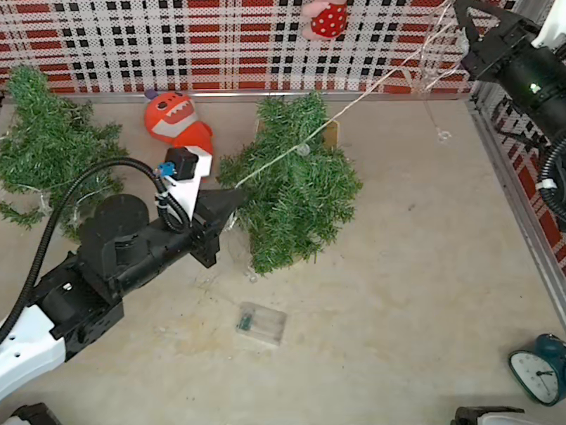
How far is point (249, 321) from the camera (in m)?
0.881
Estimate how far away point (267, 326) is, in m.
0.883
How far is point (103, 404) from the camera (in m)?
0.799
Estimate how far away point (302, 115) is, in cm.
69.2
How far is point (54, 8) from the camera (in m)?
1.093
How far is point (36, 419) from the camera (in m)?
0.664
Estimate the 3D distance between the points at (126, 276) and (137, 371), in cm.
34.6
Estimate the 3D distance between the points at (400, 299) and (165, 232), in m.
0.523
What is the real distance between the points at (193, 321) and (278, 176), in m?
0.319
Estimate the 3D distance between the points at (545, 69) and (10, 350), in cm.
58.9
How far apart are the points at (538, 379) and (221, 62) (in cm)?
86.4
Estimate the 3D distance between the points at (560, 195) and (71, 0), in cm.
93.9
